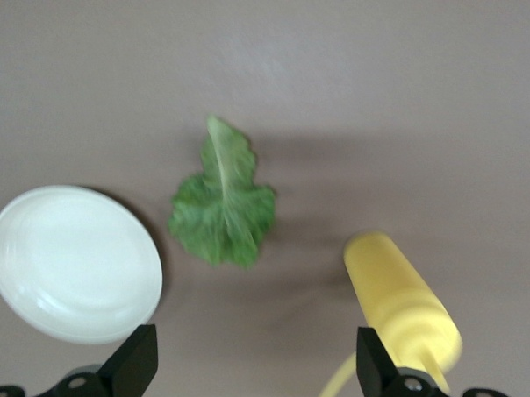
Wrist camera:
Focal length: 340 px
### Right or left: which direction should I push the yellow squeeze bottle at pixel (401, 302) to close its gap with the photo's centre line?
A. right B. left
B

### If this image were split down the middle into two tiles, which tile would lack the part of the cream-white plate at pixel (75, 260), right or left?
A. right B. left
A

